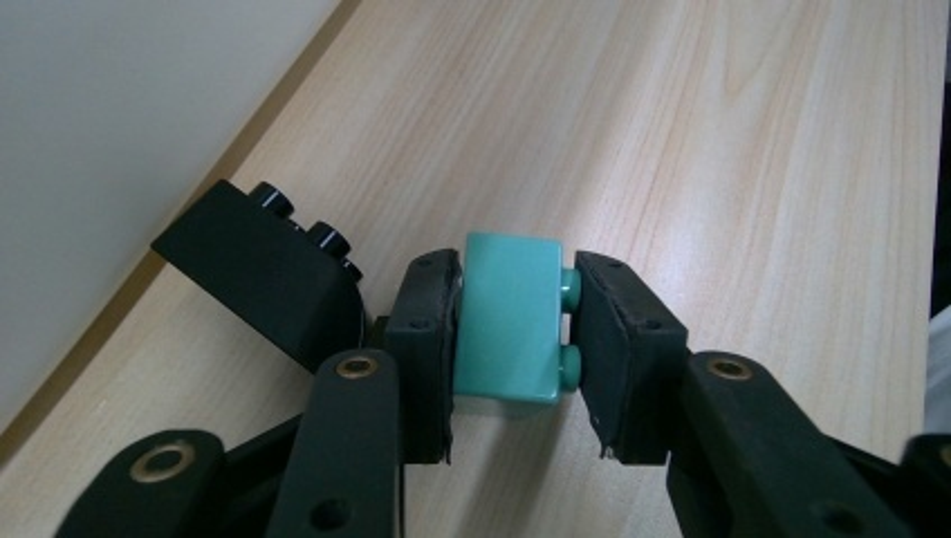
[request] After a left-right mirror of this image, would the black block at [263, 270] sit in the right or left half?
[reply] right
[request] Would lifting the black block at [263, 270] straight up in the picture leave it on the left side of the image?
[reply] yes
